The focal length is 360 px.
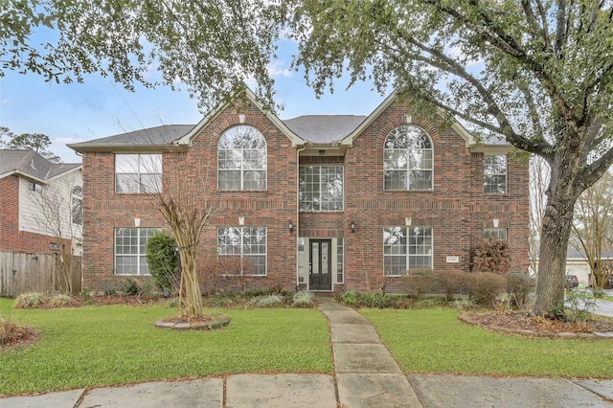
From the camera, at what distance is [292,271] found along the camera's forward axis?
1246 cm

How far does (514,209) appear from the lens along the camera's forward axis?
13250 millimetres

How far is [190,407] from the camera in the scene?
11.4 ft

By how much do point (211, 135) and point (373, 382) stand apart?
1057 cm

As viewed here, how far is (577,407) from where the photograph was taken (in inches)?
142

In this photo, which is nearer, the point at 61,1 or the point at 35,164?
the point at 61,1

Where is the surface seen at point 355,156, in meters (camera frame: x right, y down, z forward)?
(1.75, -1.68, 12.67)

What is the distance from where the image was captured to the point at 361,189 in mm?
12648

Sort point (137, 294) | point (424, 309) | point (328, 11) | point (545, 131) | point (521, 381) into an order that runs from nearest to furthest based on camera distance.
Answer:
point (521, 381)
point (328, 11)
point (545, 131)
point (424, 309)
point (137, 294)

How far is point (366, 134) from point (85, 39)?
9.19 metres

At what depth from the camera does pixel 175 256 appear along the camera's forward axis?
11742 millimetres

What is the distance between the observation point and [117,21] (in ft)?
18.0

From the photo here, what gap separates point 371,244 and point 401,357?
750cm

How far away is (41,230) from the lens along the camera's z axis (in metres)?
17.0

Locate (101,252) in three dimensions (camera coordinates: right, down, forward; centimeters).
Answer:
(-740, 174, 1287)

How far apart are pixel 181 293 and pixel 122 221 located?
7228mm

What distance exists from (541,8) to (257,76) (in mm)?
5829

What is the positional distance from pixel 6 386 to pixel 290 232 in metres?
9.15

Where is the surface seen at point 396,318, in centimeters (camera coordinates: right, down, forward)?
(217, 278, 868)

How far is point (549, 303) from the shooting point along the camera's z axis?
756cm

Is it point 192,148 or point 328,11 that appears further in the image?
point 192,148

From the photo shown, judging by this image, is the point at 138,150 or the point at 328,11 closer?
the point at 328,11

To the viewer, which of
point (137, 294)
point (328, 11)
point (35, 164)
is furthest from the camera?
point (35, 164)
